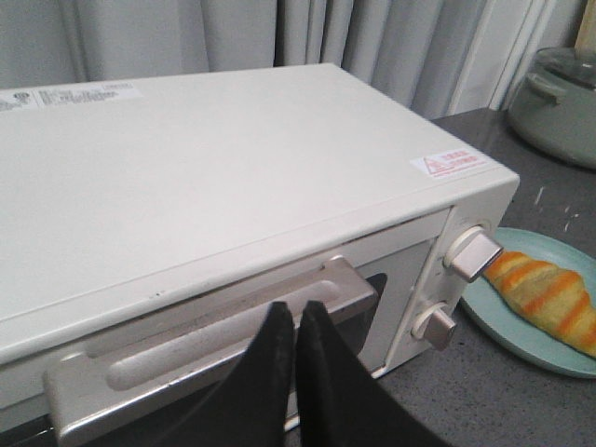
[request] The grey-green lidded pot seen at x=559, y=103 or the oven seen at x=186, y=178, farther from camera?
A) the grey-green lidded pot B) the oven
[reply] A
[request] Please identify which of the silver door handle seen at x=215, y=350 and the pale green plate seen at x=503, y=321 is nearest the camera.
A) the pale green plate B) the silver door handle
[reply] B
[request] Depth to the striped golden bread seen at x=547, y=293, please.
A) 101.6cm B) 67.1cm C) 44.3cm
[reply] C
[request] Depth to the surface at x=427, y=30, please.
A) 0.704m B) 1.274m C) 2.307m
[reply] A
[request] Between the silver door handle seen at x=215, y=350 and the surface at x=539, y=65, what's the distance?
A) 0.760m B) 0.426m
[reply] A
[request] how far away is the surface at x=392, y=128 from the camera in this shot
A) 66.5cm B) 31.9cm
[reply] B
